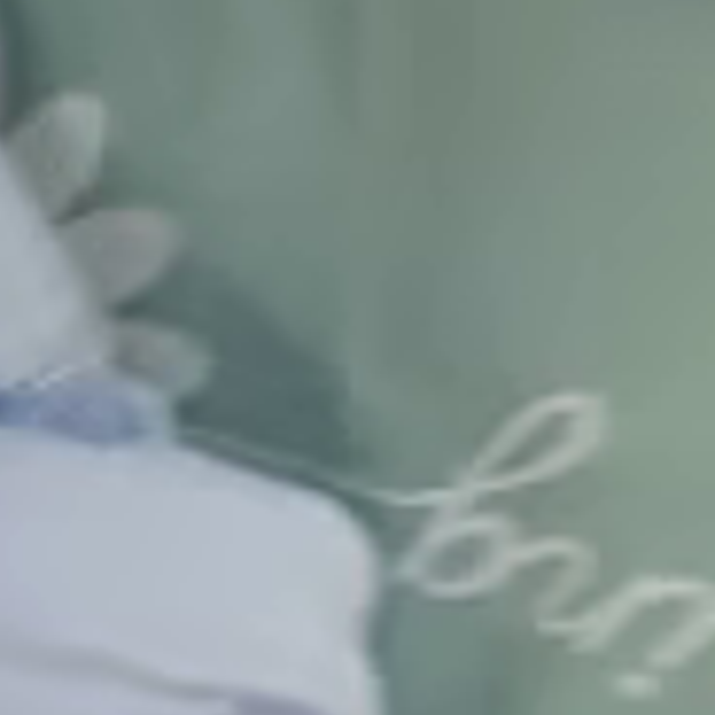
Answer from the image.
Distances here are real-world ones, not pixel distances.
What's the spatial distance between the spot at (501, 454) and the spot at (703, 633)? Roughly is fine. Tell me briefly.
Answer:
About 39 mm, straight-line.
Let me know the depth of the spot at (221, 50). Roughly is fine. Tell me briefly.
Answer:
270 mm or so.
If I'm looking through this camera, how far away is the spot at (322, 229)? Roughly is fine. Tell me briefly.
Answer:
The spot at (322, 229) sits about 269 mm away.
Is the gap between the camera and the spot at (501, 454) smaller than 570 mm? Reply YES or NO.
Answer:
YES
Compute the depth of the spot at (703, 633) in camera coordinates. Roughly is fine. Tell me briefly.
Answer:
Close to 254 mm.
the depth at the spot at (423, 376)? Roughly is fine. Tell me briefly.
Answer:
Roughly 267 mm from the viewpoint.
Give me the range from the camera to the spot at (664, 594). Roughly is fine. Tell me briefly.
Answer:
256 mm from the camera.
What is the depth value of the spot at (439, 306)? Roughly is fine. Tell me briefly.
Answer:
Around 263 mm.
